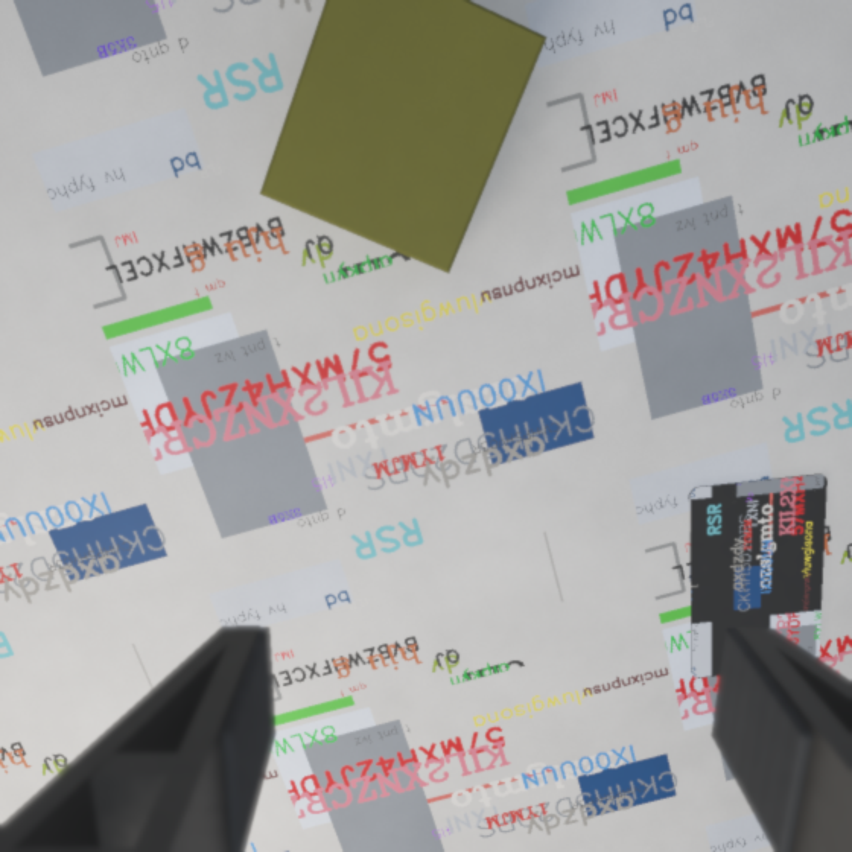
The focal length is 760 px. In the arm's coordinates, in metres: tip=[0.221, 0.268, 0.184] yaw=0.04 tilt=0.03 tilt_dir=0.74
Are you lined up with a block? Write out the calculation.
Block: at (402, 120)
Where the gripper would land: (432, 367)
Error right in the image ≈ -0.011 m
Error up in the image ≈ 0.081 m
Image right, in the arm's axes = (cos(yaw), sin(yaw)) = (cos(0.04), sin(0.04)) = (0.999, 0.040)
Image up, in the arm's axes = (-sin(yaw), cos(yaw)) = (-0.040, 0.999)
Move = error right × image right + error up × image up = -0.011 × (0.999, 0.040) + 0.081 × (-0.040, 0.999) = (-0.014, 0.080) m
Goal = tip + move = (0.221, 0.268) + (-0.014, 0.080) = (0.207, 0.348) m
Distance to move = √((-0.014)² + 0.080²) = 0.081 m
Lined up (within 0.02 m)? 0.081 ≥ 0.02, so no
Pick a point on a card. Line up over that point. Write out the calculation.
Card: at (756, 563)
Where the gripper would land: (432, 367)
Error right in the image ≈ 0.132 m
Error up in the image ≈ -0.079 m
Image right, in the arm's axes = (cos(yaw), sin(yaw)) = (cos(0.04), sin(0.04)) = (0.999, 0.040)
Image up, in the arm's axes = (-sin(yaw), cos(yaw)) = (-0.040, 0.999)
Move = error right × image right + error up × image up = 0.132 × (0.999, 0.040) + (-0.079) × (-0.040, 0.999) = (0.135, -0.074) m
Goal = tip + move = (0.221, 0.268) + (0.135, -0.074) = (0.356, 0.194) m
Distance to move = √(0.135² + (-0.074)²) = 0.154 m
Lined up already (within 0.02 m)? 0.154 ≥ 0.02, so no
